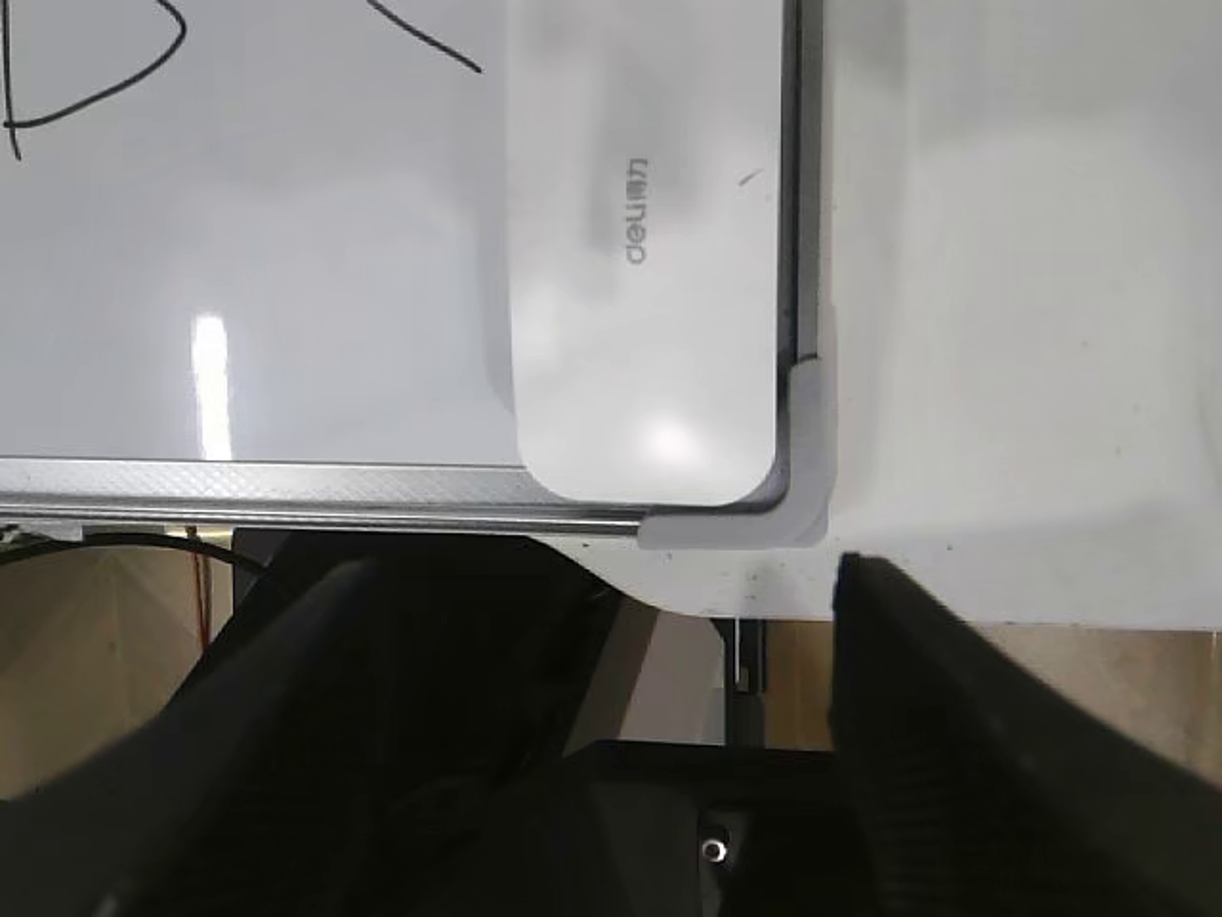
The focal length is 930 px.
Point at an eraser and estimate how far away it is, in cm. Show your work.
Pixel: (650, 251)
Opposite edges: (510, 253), (776, 253)
Span in the image = 776 − 510 = 266 px
True span ≈ 6.0 cm
Depth = focal length × true span / span in the image = 930 × 6.0 / 266 = 21.0 cm
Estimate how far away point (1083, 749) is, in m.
0.076
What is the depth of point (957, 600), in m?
0.256
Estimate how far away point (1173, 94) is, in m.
0.230
